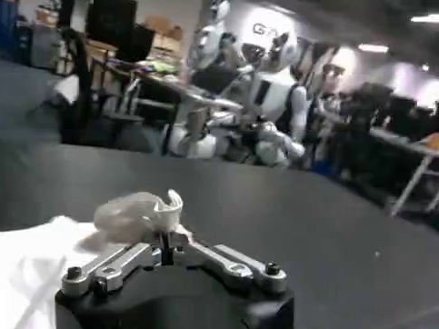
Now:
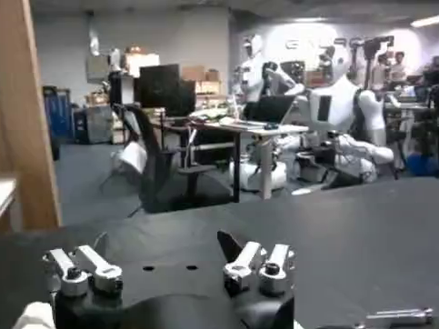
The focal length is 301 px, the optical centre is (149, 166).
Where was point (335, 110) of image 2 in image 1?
[271, 97]
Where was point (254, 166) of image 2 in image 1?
[185, 132]
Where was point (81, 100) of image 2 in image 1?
[30, 14]
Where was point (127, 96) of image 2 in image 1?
[79, 24]
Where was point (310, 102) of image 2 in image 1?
[252, 83]
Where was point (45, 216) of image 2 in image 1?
out of view
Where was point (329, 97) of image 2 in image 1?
[269, 84]
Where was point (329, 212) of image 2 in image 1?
[218, 179]
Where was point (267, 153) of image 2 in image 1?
[199, 120]
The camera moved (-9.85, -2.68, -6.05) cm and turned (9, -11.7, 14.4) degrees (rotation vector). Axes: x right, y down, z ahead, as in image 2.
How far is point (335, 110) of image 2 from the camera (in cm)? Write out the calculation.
Same point in image 1: (271, 97)
Lens distortion: small
With the camera's turn undone = (271, 97) rotated by (-9, 11.7, -14.4) degrees = (326, 103)
Parallax in x = 326 - 335 = -9 px, too small to triangulate
Depth by eye ~ 185.5 cm
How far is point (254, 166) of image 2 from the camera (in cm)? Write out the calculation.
Same point in image 1: (185, 132)
Lens distortion: small
With the camera's turn undone = (185, 132) rotated by (-9, 11.7, -14.4) degrees = (245, 163)
Parallax in x = 245 - 254 = -9 px, too small to triangulate
Depth by eye ~ 294.0 cm
